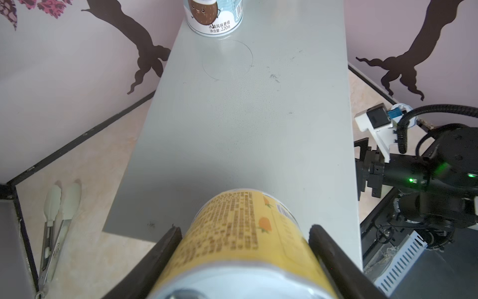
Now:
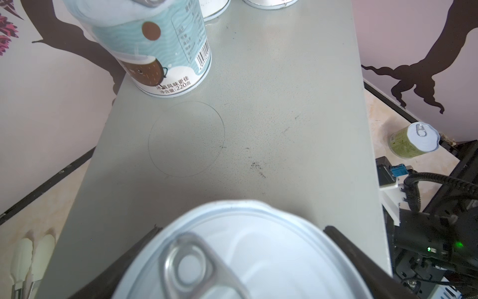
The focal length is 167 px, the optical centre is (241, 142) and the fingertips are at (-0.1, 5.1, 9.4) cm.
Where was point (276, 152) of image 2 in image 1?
[286, 69]
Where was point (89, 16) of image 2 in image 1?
out of view
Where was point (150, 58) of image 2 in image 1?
[212, 0]
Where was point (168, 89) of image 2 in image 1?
[216, 29]
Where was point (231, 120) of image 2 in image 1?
[257, 51]
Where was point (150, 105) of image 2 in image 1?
[203, 41]
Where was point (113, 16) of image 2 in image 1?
out of view
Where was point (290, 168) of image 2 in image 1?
[295, 78]
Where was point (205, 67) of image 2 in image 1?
[240, 18]
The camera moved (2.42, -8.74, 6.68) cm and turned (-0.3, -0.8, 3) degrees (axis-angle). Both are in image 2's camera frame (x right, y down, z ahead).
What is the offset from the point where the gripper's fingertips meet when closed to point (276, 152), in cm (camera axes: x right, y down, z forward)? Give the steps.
Match in image 1: (286, 69)
Lens distortion: small, but non-square pixels can throw off triangulation
Estimated depth ≈ 12.2 cm
Right of the camera = (x − centre x) × depth / focal length = (276 − 241) × 12.2 / 167 = 2.6 cm
Down from the camera = (y − centre y) × depth / focal length = (152 − 142) × 12.2 / 167 = 0.7 cm
Offset = (right, down, depth) − fingertips = (2.6, 0.7, 12.2) − (-0.1, 5.1, 9.4) = (2.7, -4.4, 2.8) cm
Between the fingers? no
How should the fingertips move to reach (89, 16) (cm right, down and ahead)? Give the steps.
Match in image 1: out of view, so can't triangulate
Estimated depth ≈ 9.0 cm
Right of the camera ≈ -8.2 cm
Down from the camera ≈ -6.3 cm
Offset = (right, down, depth) − fingertips = (-8.2, -6.3, 9.0) − (-0.1, 5.1, 9.4) = (-8.1, -11.4, -0.4) cm
Between the fingers? no
